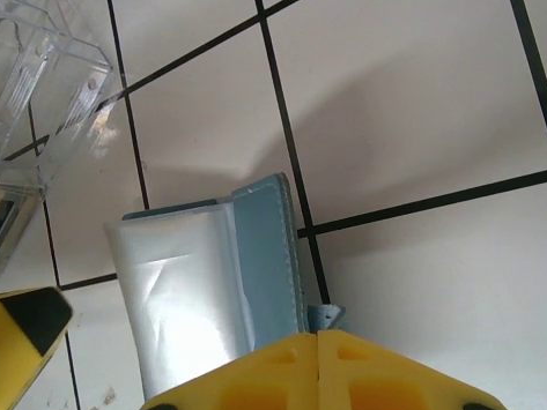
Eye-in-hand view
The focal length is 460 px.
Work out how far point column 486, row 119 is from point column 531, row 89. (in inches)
about 0.7 inches
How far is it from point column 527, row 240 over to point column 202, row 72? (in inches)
about 6.5 inches
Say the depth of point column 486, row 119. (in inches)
about 6.0 inches
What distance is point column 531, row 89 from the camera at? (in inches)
about 5.6 inches
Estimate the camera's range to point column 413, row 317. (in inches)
about 6.8 inches
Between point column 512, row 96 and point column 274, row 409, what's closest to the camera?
point column 274, row 409
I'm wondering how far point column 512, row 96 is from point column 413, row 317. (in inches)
about 3.5 inches
